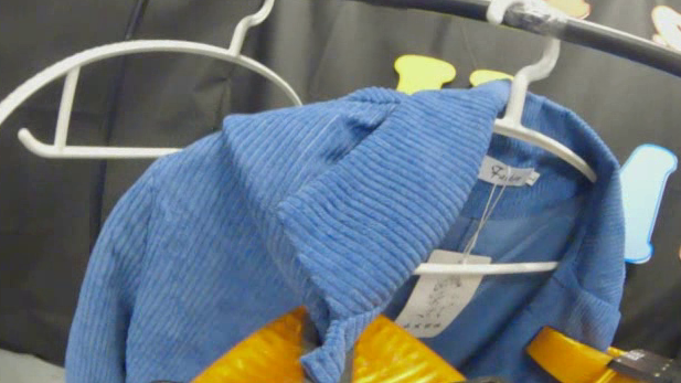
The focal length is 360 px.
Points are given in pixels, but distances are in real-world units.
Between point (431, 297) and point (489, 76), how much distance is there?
79.6cm

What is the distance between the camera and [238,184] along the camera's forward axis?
0.529 ft

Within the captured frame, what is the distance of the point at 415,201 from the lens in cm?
14.1

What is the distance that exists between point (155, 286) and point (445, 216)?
5.84 inches

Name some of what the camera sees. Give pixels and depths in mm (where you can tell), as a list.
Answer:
- blue jacket (319, 220): 138 mm
- white hanger (540, 131)

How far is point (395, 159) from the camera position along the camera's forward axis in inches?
5.94

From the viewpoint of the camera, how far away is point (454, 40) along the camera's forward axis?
2.882ft

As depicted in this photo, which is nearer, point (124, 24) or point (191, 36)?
point (124, 24)

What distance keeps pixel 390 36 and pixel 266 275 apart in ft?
3.170

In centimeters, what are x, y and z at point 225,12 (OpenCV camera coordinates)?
(-38.2, -65.8, 97.6)

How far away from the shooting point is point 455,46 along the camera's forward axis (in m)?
0.881

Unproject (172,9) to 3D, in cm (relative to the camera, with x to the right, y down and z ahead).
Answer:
(-50.2, -59.2, 82.4)

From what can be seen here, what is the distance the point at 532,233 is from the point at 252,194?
0.218 m

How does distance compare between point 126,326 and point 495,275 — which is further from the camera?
point 495,275

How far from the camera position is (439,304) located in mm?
268

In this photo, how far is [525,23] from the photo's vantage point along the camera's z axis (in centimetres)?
18.7

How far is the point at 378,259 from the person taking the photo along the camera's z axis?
0.132 metres

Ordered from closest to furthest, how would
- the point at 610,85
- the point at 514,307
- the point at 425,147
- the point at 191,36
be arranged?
the point at 425,147 → the point at 514,307 → the point at 610,85 → the point at 191,36
